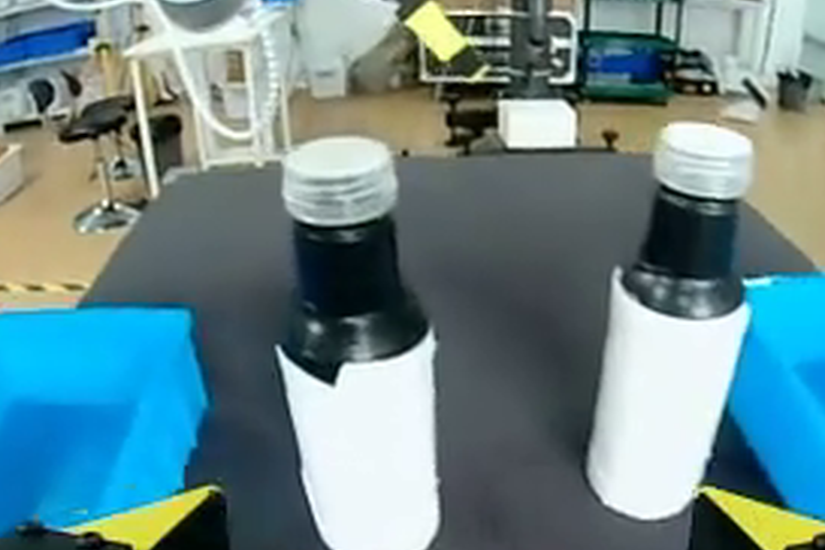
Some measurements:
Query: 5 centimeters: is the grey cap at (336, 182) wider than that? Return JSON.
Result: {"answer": false}
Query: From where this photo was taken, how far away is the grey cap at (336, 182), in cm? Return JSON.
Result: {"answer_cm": 20.0}
